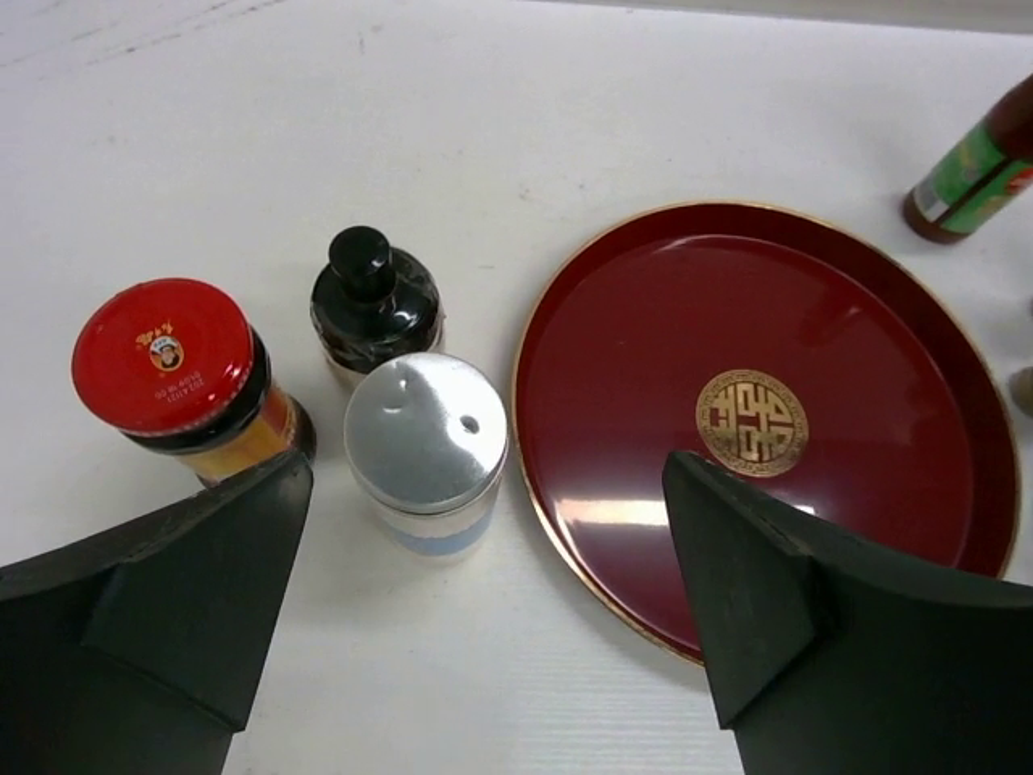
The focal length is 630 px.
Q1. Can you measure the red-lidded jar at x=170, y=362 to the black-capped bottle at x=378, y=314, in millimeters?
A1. 83 mm

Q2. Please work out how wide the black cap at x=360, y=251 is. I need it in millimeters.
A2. 24 mm

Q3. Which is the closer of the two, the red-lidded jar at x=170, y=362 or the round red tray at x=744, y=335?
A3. The red-lidded jar

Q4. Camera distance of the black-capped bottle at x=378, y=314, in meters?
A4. 0.272 m

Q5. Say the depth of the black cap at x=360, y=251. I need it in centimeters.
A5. 25.1 cm

